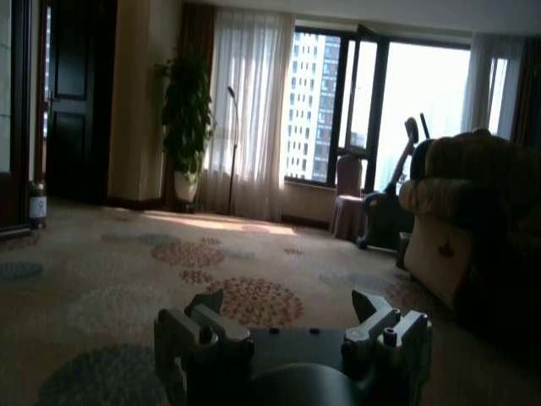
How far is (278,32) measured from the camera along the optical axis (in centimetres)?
410.4

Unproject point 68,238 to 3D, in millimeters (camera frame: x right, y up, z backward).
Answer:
(-1559, -190, -2070)

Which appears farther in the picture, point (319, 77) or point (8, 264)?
point (319, 77)

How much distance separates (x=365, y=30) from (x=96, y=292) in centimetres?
409.5

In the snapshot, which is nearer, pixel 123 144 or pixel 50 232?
pixel 50 232

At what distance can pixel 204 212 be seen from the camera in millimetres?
3942

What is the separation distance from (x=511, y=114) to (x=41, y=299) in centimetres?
512.7

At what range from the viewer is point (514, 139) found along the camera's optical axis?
364.1 centimetres

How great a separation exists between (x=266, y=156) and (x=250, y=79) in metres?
0.924

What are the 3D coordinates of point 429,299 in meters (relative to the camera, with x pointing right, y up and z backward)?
(1.130, -0.511, -1.969)

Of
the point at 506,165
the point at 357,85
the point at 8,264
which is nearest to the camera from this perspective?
the point at 8,264

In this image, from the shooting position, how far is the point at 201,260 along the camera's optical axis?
80.75 inches

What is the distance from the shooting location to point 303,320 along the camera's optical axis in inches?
55.44

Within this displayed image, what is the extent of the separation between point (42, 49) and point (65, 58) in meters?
1.150

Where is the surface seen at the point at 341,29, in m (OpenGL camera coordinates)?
(1.033, 2.008, -4.139)

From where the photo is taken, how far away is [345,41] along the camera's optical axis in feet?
13.811

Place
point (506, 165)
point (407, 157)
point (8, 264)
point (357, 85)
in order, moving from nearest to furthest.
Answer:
point (8, 264) → point (506, 165) → point (407, 157) → point (357, 85)

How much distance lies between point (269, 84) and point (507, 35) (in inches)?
129.37

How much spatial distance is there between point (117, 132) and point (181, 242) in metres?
1.803

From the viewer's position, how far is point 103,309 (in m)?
1.238

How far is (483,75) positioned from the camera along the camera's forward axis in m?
3.794

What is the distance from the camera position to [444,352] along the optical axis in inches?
51.94

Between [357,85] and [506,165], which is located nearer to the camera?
[506,165]
